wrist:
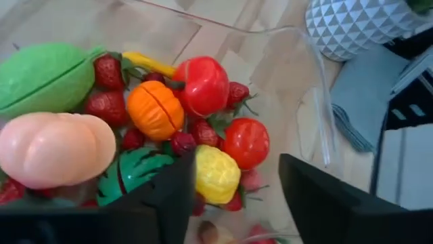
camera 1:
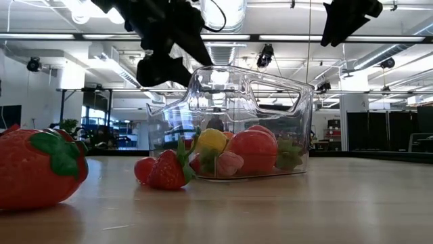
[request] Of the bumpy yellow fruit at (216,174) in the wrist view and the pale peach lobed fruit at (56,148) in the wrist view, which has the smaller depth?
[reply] pale peach lobed fruit
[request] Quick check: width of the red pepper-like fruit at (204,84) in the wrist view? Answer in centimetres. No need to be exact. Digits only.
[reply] 5
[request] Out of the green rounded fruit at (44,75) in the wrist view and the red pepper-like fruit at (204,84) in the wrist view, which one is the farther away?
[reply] red pepper-like fruit
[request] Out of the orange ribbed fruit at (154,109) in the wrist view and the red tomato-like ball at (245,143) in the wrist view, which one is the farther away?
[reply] red tomato-like ball
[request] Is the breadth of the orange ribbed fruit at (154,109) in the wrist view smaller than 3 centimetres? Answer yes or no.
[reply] no
